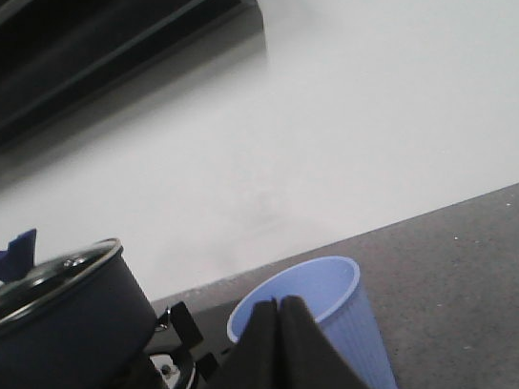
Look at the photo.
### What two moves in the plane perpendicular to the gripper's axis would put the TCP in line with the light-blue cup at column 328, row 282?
Right: 3.2 cm and down: 7.5 cm.

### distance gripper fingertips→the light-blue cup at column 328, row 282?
17.6 cm.

